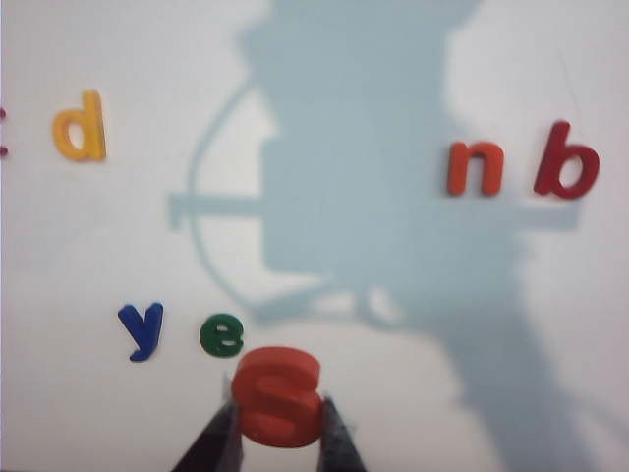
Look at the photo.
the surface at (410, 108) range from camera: 7.7 inches.
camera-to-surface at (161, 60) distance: 7.9 inches.
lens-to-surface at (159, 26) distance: 7.7 inches.
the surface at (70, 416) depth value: 10.5 inches.
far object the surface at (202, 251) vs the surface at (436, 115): The surface at (202, 251).
